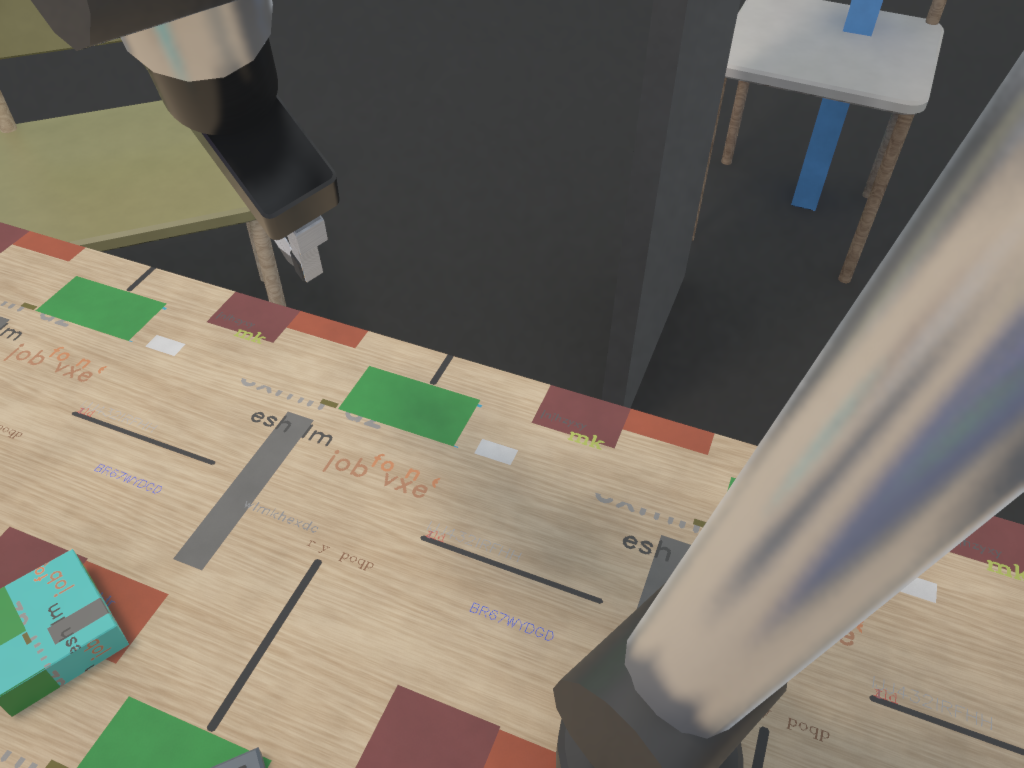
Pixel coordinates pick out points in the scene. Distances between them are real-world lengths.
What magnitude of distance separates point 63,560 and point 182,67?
1.354 ft

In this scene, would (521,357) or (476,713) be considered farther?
(521,357)

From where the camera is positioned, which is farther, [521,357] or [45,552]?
[521,357]

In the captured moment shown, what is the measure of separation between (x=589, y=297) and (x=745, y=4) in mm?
770

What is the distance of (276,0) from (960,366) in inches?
130.19

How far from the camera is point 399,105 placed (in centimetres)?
255.8

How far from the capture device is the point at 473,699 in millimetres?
581

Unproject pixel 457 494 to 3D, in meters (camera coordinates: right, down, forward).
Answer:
(-0.044, 0.090, 0.697)

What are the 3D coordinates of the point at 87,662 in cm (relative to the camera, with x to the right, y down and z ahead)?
(-29.0, 19.0, 58.6)

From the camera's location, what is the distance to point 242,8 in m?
0.341

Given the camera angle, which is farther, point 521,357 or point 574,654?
point 521,357

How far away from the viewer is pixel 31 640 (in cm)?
57.6

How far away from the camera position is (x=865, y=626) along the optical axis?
62.1 cm

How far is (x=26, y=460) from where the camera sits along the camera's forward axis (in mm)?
716

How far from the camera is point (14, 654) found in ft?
1.866

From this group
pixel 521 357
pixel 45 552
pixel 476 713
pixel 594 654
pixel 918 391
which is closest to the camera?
pixel 918 391

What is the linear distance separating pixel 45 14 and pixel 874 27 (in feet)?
6.494

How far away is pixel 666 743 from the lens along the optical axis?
41.3cm

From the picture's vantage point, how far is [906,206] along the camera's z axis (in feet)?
7.317

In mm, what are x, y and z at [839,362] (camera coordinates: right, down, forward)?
(90, -6, 234)

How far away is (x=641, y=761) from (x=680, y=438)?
35.6 cm

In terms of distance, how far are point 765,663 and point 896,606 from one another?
1.165ft

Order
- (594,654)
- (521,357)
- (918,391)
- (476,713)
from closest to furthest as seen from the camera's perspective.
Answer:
(918,391), (594,654), (476,713), (521,357)
